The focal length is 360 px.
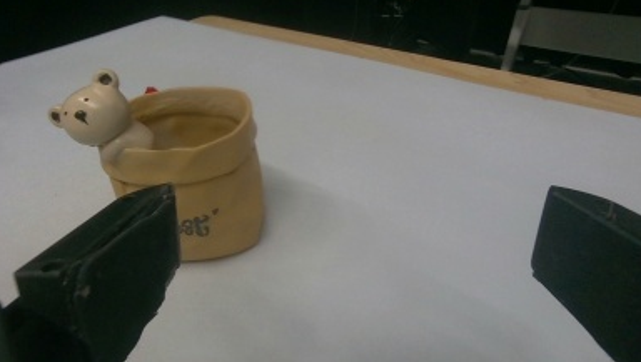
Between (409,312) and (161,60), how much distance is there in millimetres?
428

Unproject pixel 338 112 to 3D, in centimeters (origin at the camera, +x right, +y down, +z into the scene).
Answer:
(1.6, -6.3, 33.4)

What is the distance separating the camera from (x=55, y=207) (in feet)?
0.809

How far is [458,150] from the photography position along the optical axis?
281 millimetres

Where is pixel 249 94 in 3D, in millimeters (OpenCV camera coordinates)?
(-73, -89, 371)

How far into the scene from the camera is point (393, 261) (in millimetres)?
202

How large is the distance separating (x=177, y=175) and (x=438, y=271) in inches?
5.56

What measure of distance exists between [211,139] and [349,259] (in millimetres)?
109

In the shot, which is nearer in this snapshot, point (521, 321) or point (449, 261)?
point (521, 321)

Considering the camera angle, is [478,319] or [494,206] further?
[494,206]

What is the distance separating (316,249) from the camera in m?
0.211

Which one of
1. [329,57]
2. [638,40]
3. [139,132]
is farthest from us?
[638,40]

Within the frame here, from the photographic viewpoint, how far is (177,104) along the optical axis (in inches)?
8.21

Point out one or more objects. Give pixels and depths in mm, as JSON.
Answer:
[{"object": "pot", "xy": [191, 174], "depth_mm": 164}]

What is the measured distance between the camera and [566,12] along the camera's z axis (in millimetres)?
1366

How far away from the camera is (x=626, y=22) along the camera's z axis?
1285 mm

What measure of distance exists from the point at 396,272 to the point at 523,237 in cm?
8.0

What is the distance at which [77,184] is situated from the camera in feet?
0.873
